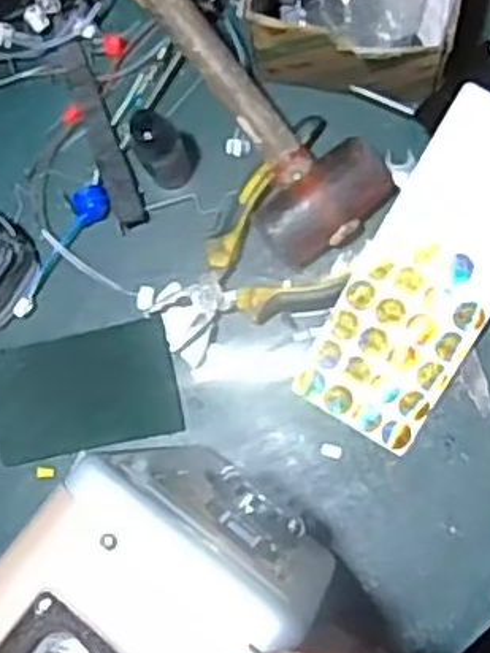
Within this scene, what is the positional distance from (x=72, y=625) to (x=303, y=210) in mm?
340

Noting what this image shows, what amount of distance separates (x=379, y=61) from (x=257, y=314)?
0.195m

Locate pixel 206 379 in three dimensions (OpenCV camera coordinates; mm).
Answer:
(-29, 41, 694)

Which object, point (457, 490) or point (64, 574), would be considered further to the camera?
point (457, 490)

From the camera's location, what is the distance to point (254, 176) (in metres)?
0.681

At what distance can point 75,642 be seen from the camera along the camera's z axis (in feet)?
1.389

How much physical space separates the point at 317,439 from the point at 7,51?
15.51 inches

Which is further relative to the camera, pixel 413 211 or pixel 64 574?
pixel 413 211

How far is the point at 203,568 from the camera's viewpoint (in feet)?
1.363

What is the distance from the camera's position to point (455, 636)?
649 millimetres

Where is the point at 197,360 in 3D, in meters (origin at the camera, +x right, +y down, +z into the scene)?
(-0.036, 0.027, 0.695)

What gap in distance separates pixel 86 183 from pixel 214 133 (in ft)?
0.346

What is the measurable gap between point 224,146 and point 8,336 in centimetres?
22.2

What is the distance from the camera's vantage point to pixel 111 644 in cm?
41.4

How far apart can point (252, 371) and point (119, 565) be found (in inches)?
11.33

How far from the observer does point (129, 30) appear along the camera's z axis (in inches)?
29.19

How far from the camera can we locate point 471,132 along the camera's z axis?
0.648 meters

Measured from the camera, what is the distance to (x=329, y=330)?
681mm

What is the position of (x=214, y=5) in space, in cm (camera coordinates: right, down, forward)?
(-2.3, -24.3, 72.0)

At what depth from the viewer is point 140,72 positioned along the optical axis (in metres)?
0.734
